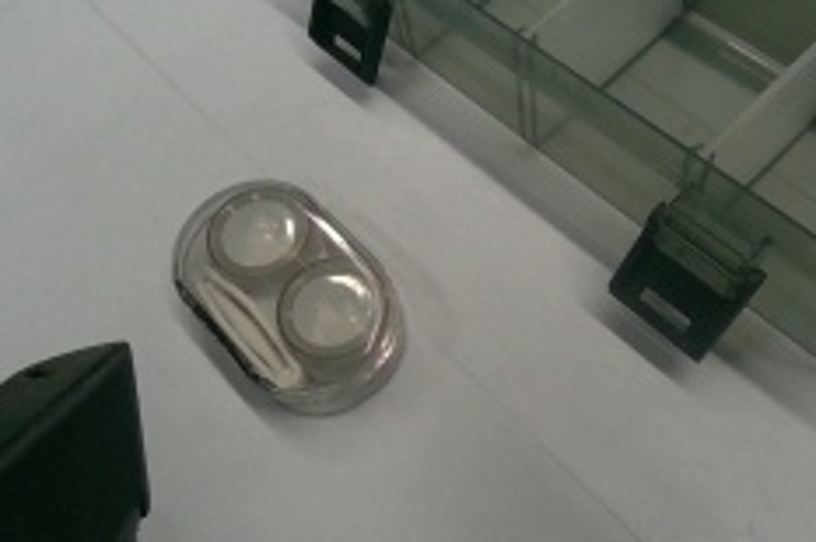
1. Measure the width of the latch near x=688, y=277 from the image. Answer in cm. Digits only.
2.6
